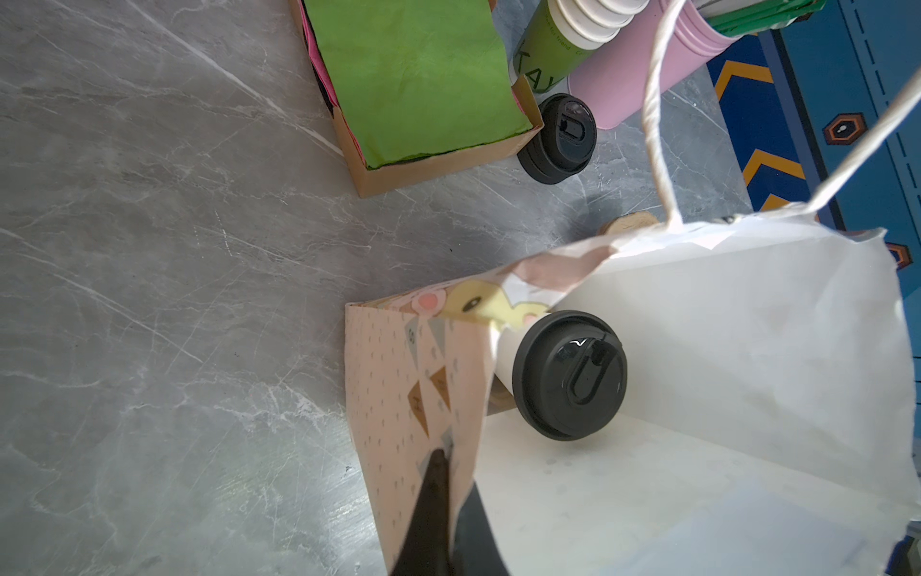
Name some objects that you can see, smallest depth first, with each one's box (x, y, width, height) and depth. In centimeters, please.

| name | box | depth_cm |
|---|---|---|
| cardboard box | [288, 0, 255, 198] | 30.4 |
| green paper napkin | [306, 0, 226, 169] | 31.8 |
| black cup lid | [518, 94, 79, 90] | 37.1 |
| pink cup | [569, 0, 168, 129] | 40.8 |

